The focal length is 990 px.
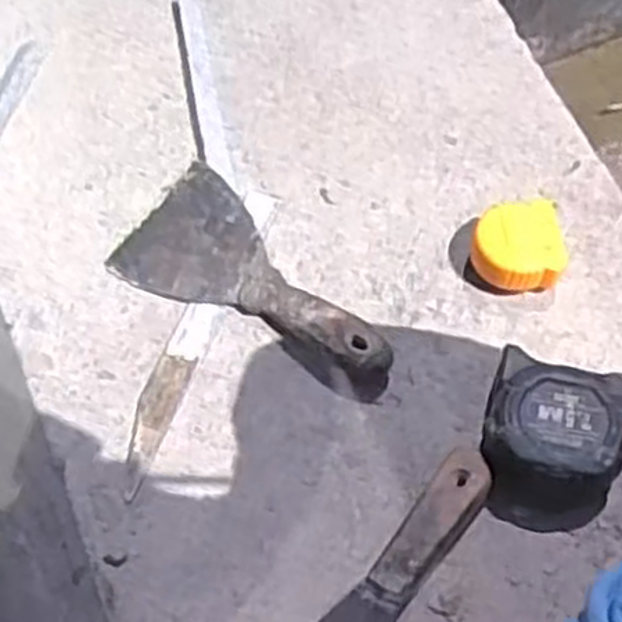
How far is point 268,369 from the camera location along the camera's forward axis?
0.651m

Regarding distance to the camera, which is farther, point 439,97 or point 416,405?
point 439,97

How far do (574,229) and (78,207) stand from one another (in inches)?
13.62

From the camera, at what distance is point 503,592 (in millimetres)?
567

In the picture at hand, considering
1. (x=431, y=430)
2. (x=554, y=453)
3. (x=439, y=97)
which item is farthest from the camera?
(x=439, y=97)

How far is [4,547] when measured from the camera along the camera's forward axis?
602 mm

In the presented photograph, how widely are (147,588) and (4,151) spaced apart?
1.122ft

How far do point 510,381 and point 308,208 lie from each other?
200 mm

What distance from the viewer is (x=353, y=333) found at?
0.625 metres

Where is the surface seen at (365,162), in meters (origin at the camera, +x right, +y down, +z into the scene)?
(0.039, -0.104, 0.719)

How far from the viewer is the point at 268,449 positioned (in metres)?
0.622

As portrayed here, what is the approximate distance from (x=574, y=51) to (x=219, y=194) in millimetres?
1175

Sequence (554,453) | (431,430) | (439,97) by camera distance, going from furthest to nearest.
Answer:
(439,97), (431,430), (554,453)

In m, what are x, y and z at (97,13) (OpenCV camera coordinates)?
(-0.162, -0.226, 0.808)

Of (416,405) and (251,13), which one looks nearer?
(416,405)

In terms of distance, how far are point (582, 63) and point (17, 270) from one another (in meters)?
1.237

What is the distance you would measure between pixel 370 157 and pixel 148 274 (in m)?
0.177

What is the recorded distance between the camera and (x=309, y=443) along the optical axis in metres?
0.623

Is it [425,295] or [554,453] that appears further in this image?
[425,295]

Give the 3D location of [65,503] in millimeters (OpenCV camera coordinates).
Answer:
(-151, 119, 614)

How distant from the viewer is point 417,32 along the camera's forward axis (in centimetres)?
77.4

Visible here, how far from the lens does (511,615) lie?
0.558m

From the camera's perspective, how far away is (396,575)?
0.559 metres
